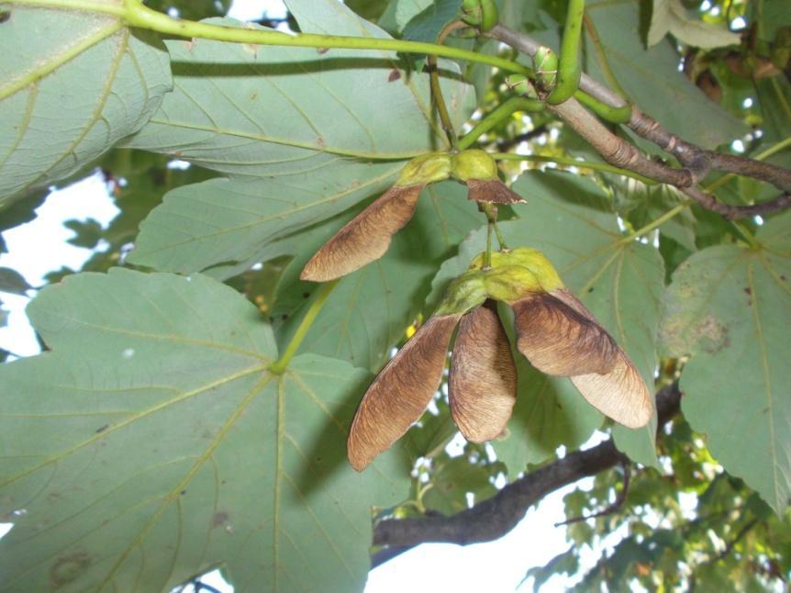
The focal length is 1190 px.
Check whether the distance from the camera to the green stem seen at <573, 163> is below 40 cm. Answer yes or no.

Yes.

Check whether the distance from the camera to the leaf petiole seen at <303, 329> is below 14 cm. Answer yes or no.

No.

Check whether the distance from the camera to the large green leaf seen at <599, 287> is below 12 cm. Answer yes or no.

No.

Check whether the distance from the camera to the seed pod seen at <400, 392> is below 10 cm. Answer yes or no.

No.

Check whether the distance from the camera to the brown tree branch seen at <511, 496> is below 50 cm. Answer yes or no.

Yes.

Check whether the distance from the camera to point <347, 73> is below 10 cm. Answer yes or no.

No.

